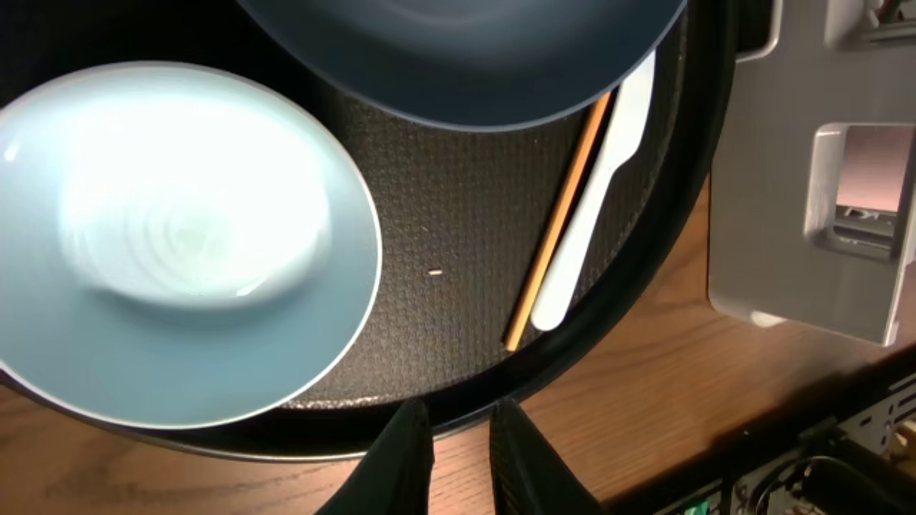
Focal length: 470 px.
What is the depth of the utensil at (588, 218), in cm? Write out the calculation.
Actual size ≈ 15.5 cm
Endpoints: (544, 329), (654, 54)
Size in pixels = √((654 − 544)² + (329 − 54)²) = 296 px
Depth = focal length × actual size ÷ size in pixels = 470 × 15.5 ÷ 296 = 24.6 cm
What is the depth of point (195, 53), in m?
0.168
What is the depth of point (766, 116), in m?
0.244
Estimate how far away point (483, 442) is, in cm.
28.0
